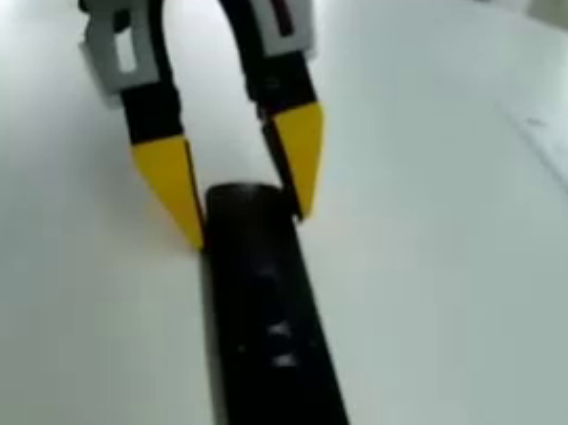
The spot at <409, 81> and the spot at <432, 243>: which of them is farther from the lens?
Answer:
Measured from the camera, the farther of the spot at <409, 81> and the spot at <432, 243> is the spot at <409, 81>.
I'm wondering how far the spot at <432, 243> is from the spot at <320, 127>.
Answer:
Between the spot at <320, 127> and the spot at <432, 243>, the distance is 8.1 cm.
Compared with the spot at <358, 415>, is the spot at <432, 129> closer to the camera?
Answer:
No.
